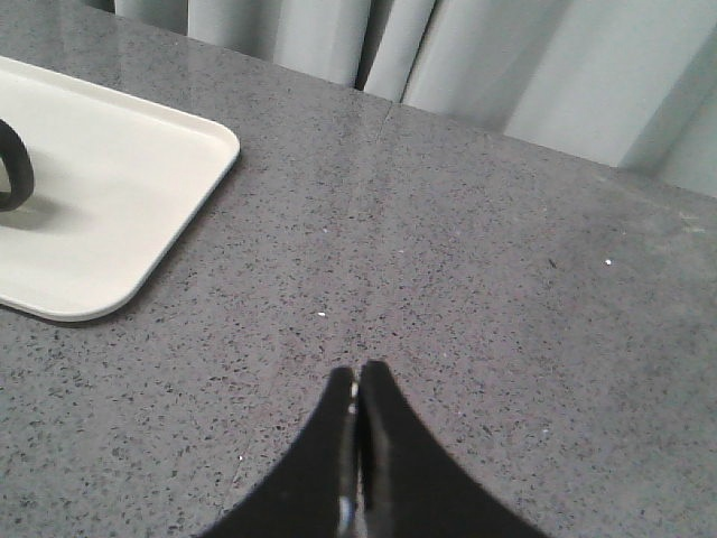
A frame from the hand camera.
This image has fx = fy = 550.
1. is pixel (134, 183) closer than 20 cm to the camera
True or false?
False.
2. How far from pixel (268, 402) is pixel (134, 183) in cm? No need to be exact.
20
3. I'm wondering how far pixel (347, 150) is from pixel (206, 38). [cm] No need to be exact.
23
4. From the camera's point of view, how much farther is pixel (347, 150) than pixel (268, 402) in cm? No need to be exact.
20
